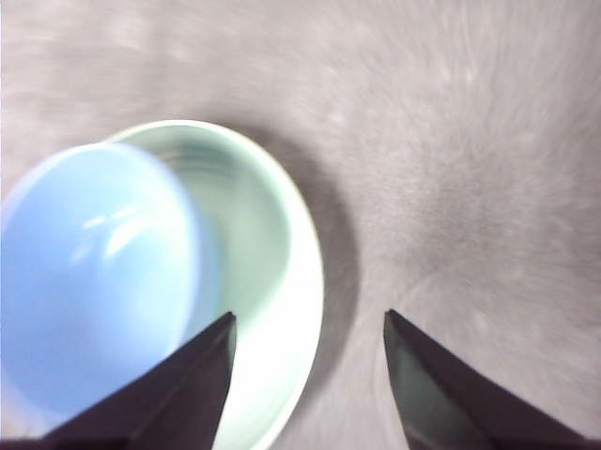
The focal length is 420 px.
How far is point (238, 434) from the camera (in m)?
0.209
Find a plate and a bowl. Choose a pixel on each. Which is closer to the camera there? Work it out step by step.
Plate: at (272, 272), depth ~ 23.1 cm
Bowl: at (89, 272), depth ~ 25.5 cm
Comparison: 23.1 < 25.5
Answer: plate
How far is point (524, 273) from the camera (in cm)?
18.7
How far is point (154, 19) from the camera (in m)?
0.302
